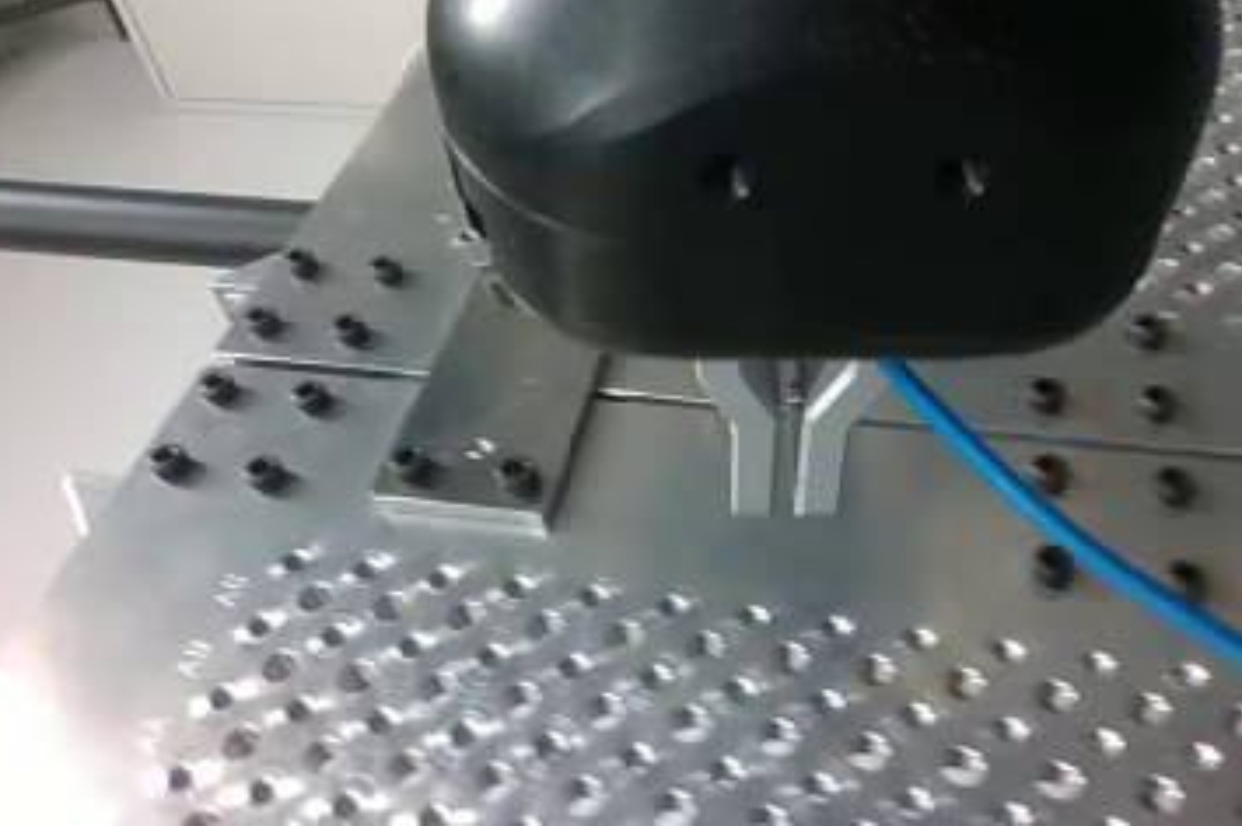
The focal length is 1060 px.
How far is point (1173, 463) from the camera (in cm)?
28.5
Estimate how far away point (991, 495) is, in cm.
28.2
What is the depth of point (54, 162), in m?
1.656
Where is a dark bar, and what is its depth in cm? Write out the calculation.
Pixel: (75, 222)
Edges: (128, 255), (133, 189)
Apparent span = √((133 − 128)² + (255 − 189)²) = 66 px
Physical span ≈ 2.8 cm
Depth = focal length × physical span ÷ apparent span = 1060 × 2.8 ÷ 66 = 45.0 cm
